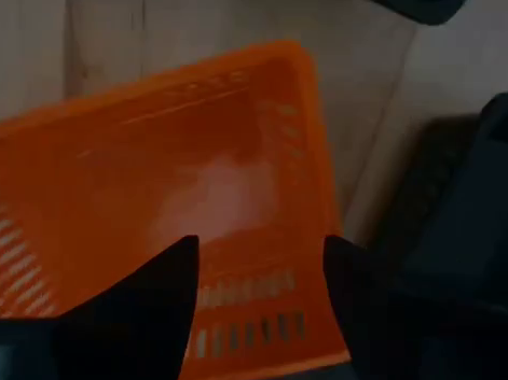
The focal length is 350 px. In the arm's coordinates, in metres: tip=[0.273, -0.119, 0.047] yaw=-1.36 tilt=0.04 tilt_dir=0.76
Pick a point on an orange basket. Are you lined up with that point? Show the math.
Orange basket: pixel (43, 199)
Where the gripper would land: (258, 193)
Error right in the picture ≈ -0.105 m
Error up in the picture ≈ -0.003 m
Picture right, in the arm's axes = (cos(yaw), sin(yaw)) = (cos(-1.36), sin(-1.36)) = (0.209, -0.978)
Picture up, in the arm's axes = (-sin(yaw), cos(yaw)) = (0.978, 0.209)
Move = error right × picture right + error up × picture up = -0.105 × (0.209, -0.978) + (-0.003) × (0.978, 0.209) = (-0.025, 0.102) m
Goal = tip + move = (0.273, -0.119) + (-0.025, 0.102) = (0.248, -0.017) m
Length of the move = √((-0.025)² + 0.102²) = 0.105 m
Lined up (within 0.02 m)? 0.105 ≥ 0.02, so no
